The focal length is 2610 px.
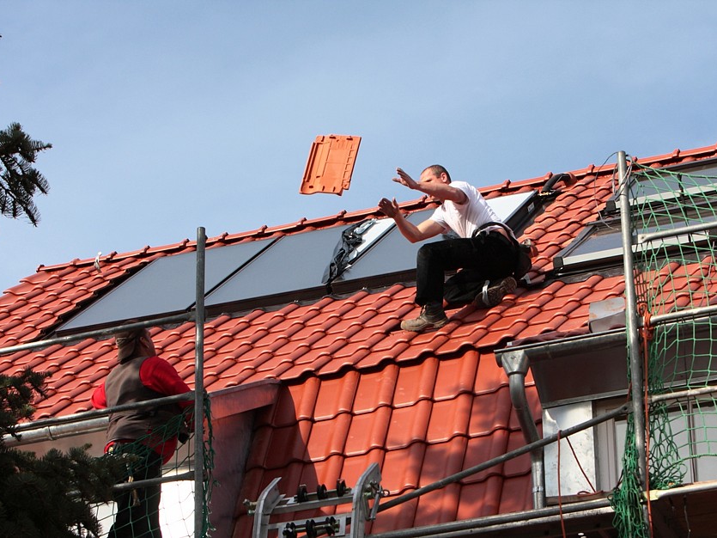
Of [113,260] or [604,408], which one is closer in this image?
[604,408]

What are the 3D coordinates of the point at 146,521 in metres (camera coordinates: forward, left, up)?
(14.65, 1.19, -1.41)

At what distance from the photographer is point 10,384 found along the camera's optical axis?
1255cm

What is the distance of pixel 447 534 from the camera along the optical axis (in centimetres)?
1288

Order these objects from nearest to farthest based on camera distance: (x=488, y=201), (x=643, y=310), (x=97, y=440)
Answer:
1. (x=643, y=310)
2. (x=97, y=440)
3. (x=488, y=201)

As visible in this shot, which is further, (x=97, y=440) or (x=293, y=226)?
(x=293, y=226)

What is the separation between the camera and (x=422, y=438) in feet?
49.3

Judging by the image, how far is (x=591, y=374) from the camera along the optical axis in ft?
46.8

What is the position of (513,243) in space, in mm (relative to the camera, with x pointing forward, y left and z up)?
(17845, -1063, 173)

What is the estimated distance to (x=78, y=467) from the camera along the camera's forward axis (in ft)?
39.3

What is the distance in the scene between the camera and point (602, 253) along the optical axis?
17.7 metres

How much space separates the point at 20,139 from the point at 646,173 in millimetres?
3572

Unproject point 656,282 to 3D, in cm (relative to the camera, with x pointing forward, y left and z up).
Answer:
(1633, -186, -8)

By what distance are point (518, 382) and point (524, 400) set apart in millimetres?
102

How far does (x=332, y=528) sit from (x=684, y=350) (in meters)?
2.11

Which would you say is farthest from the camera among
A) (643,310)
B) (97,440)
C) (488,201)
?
(488,201)

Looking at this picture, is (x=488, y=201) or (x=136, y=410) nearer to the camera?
(x=136, y=410)

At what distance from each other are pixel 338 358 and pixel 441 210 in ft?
6.92

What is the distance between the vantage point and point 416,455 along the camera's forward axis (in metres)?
14.8

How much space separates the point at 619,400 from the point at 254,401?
9.01 feet

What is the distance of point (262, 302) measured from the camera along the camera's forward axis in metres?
20.3

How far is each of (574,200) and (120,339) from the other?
7.18 metres

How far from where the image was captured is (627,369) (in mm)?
13431
